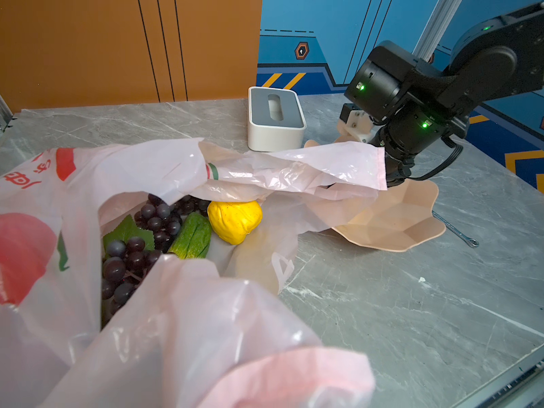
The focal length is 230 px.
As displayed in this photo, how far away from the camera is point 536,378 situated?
30.4 centimetres

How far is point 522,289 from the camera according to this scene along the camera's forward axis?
0.384 m

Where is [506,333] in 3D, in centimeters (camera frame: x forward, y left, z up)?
(33.2, -33.0, -17.1)

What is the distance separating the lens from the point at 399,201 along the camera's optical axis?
44.5cm

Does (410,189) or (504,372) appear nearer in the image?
(504,372)

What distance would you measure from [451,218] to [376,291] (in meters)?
0.259

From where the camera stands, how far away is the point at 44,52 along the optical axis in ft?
1.498

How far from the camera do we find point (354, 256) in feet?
1.226

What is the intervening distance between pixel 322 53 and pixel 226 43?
0.297 meters

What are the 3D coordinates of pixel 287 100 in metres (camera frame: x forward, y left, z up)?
(0.557, -0.038, 0.238)

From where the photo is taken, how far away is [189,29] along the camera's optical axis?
52.8cm

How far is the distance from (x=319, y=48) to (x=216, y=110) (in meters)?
0.365

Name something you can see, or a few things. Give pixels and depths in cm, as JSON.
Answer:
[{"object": "yellow fruit", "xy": [235, 220], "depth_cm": 30.5}, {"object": "lime-green fruit", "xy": [193, 237], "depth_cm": 29.2}]

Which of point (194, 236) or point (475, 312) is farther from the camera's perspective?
point (475, 312)

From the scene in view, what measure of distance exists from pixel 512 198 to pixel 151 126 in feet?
2.784

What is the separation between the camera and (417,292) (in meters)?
0.351

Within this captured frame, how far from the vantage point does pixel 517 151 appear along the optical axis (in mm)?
651

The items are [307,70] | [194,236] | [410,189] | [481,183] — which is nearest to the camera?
[194,236]
